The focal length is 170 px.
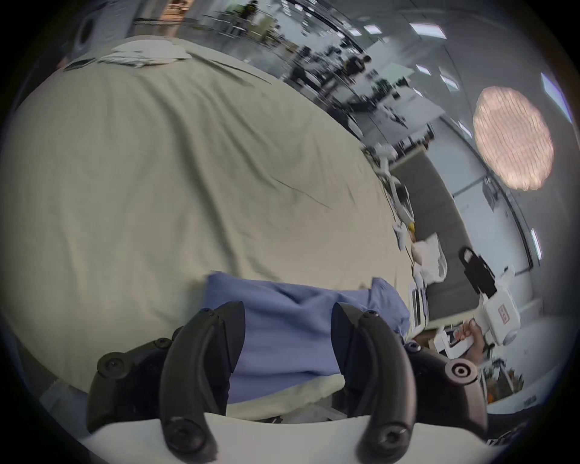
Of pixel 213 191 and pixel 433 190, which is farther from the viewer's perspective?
pixel 433 190

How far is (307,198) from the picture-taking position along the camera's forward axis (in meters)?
0.342

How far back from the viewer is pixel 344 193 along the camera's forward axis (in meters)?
0.464

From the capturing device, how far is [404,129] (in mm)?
2116

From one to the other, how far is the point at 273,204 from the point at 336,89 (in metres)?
4.280

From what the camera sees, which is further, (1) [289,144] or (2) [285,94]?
(2) [285,94]

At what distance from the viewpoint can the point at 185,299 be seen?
5.73 inches

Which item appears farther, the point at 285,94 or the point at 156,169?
the point at 285,94

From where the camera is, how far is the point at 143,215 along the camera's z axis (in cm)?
14.7

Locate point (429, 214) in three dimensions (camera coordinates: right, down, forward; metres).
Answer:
(0.871, -0.114, 0.840)

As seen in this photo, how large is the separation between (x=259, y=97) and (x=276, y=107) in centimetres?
6.5

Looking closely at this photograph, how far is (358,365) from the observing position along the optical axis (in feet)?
0.205

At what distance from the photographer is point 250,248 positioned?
8.59 inches

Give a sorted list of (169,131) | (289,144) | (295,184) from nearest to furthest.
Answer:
(169,131) < (295,184) < (289,144)

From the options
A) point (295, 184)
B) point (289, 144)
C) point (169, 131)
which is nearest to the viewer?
point (169, 131)

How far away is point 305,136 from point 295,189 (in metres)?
0.261

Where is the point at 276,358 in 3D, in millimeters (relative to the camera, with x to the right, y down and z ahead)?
(-14, 127, 143)

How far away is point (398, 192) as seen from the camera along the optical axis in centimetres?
85.7

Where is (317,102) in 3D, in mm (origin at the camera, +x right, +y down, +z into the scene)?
(544, -2562, 2727)

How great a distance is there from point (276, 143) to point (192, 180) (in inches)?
9.09

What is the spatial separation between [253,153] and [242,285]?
0.243 meters

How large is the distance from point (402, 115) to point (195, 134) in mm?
3584

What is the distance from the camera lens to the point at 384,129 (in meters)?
2.579
